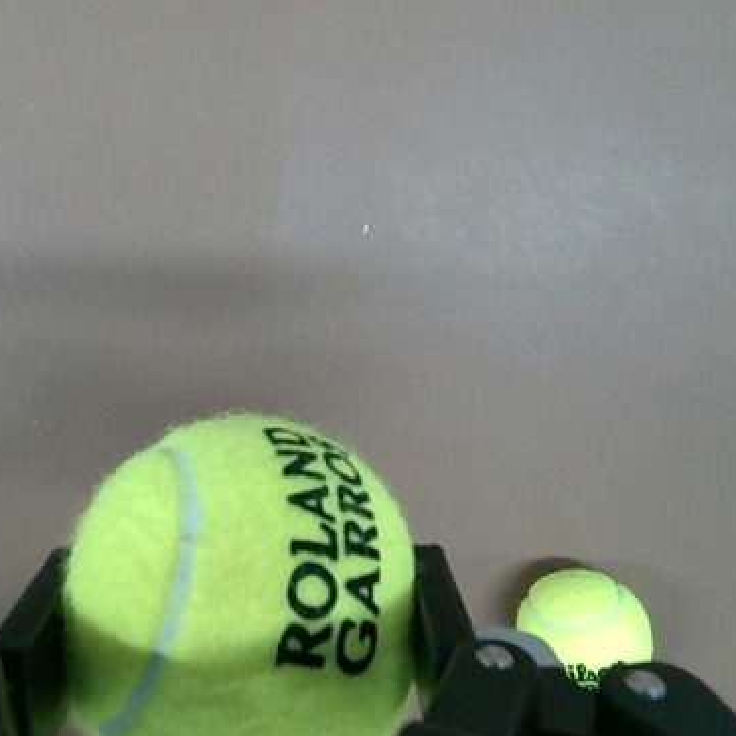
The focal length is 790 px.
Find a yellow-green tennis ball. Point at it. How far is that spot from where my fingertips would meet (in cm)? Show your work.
Where the fingertips would meet: pixel (247, 578), depth ≈ 16.4 cm
Yellow-green tennis ball: pixel (242, 568), depth ≈ 11.7 cm
Ahead = object depth - fingertip depth = 11.7 - 16.4 = -4.7 cm
Right of the fingertips ≈ 0.2 cm
Down from the fingertips ≈ -1.9 cm
Total distance = sqrt(ahead^2 + right^2 + down^2) = sqrt((-4.7)^2 + 0.2^2 + (-1.9)^2) = 5.1 cm
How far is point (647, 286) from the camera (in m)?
0.434
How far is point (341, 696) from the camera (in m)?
0.117
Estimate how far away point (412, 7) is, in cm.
43.6
